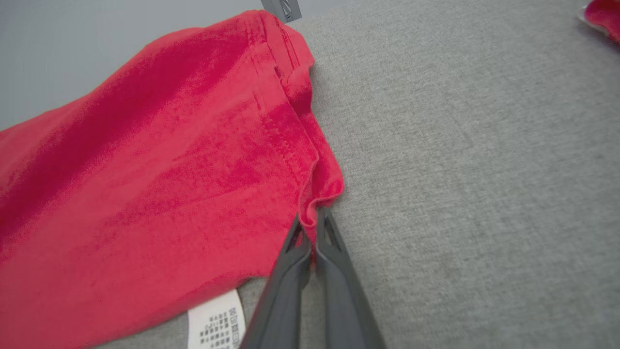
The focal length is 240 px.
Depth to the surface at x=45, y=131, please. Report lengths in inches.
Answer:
about 5.6 in
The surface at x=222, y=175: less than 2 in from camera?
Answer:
nope
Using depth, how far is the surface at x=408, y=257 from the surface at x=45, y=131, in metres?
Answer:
about 0.217 m
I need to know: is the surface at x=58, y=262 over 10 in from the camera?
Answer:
nope
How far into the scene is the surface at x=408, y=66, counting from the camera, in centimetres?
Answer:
about 14.8 cm
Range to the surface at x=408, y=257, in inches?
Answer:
about 3.7 in
